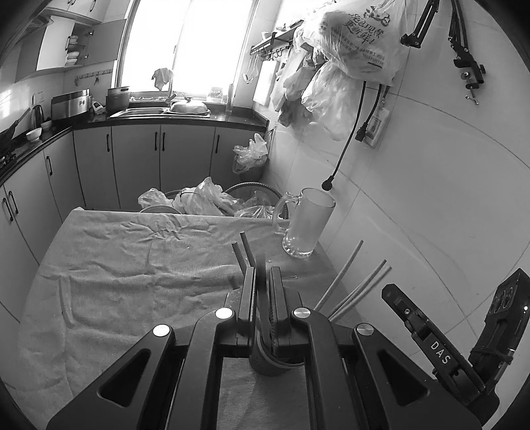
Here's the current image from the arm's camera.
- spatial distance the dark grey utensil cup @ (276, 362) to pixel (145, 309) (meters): 0.232
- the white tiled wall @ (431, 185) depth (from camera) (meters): 0.324
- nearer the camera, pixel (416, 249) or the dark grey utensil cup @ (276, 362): dark grey utensil cup @ (276, 362)
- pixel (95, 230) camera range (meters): 0.364
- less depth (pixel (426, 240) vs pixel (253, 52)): pixel (426, 240)
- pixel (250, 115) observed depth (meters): 1.517
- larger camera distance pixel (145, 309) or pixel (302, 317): pixel (145, 309)
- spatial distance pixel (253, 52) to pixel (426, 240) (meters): 1.733
